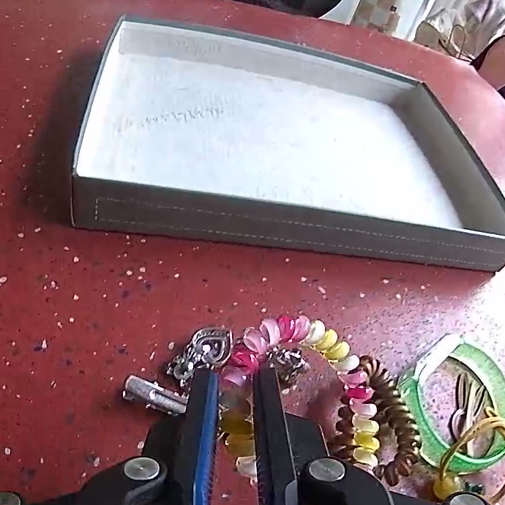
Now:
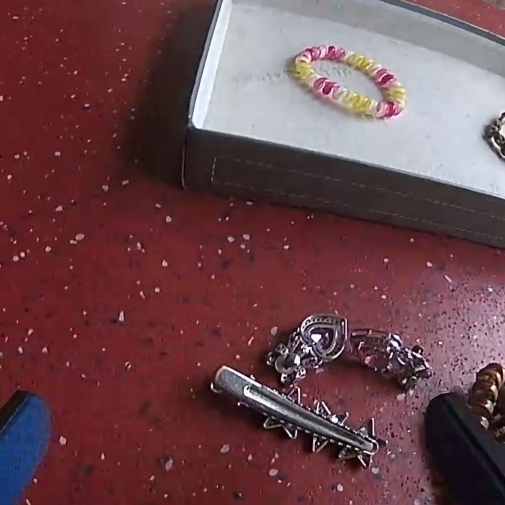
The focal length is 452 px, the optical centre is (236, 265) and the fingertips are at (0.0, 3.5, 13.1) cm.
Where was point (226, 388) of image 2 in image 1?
[135, 395]
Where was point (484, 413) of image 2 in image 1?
[367, 398]
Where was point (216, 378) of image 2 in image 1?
[126, 387]
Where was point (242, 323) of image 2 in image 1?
[144, 342]
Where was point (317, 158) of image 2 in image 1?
[193, 195]
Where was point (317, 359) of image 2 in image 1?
[208, 366]
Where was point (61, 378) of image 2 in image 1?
[0, 399]
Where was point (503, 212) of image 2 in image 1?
[372, 227]
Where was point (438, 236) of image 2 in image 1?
[312, 253]
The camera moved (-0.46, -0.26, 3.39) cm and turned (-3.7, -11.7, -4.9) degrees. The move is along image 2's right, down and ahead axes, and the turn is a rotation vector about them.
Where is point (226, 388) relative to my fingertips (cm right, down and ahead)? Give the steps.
In image 1: (135, 395)
Lens distortion: small
With the camera's turn undone = (135, 395) rotated by (3.7, 11.7, 4.9) degrees = (221, 356)
Disparity in y = 356 − 388 = -32 px
Pixels from centre = 356 − 265 = 91 px
Depth = (focal length × move down − pixels from centre × move ahead) ÷ disparity = (452 × (-0.26) − 91 × 3.39) ÷ (-32) = (-117.52 − 308.49) ÷ (-32) = -426.01 ÷ (-32) = 13.3 cm
Right of the camera = (x − centre x) × depth ÷ focal length = (226 − 236) × 13.3 ÷ 452 = -0.3 cm
Down from the camera = (y − centre y) × depth ÷ focal length = (388 − 265) × 13.3 ÷ 452 = 3.6 cm
From the fingertips = (right, down, depth) − fingertips = (-0.3, 3.6, 13.3) − (0.0, 3.5, 13.1) = (-0.3, 0.1, 0.2) cm
If I closed now, would that point be between the fingertips? yes
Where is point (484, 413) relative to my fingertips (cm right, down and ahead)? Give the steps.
In image 1: (367, 398)
Lens distortion: too large to triangulate
Depth ≈ 13.6 cm
Right of the camera ≈ 8.7 cm
Down from the camera ≈ 5.2 cm
From the fingertips = (right, down, depth) − fingertips = (8.7, 5.2, 13.6) − (0.0, 3.5, 13.1) = (8.7, 1.7, 0.5) cm
If I closed now, would that point be between the fingertips? no
